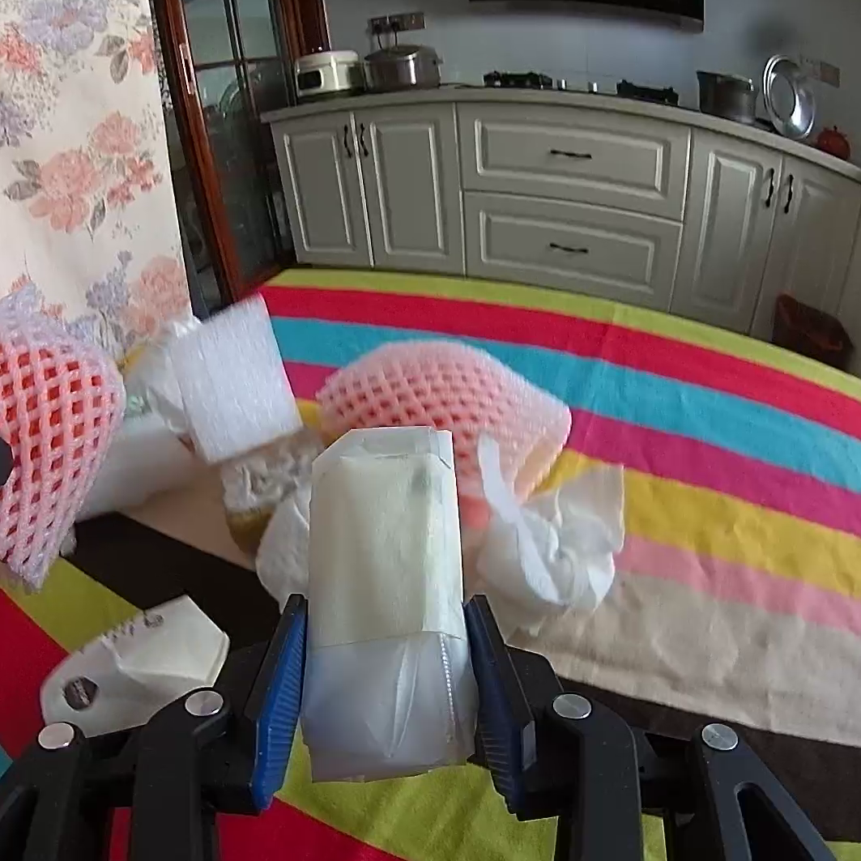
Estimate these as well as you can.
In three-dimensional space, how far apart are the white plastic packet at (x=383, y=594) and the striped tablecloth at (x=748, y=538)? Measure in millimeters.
215 millimeters or so.
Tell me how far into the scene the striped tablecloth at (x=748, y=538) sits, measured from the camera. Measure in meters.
It's 0.210 meters away.
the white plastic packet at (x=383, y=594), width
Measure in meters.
Approximately 0.036 meters.
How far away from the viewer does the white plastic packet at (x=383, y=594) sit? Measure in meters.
It's 0.109 meters away.
